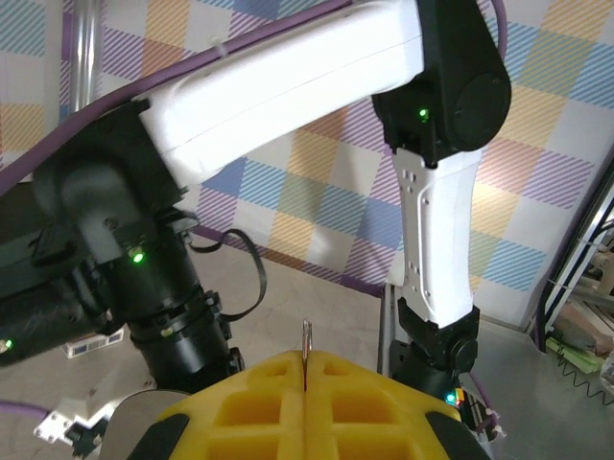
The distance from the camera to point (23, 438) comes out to 314 millimeters.
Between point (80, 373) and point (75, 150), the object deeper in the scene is point (80, 373).
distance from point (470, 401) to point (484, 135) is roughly 385 millimeters
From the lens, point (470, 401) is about 502 millimeters away.
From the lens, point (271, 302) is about 608 millimeters away.
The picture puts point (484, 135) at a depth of 278 millimeters.
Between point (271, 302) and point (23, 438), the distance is 353 millimeters.
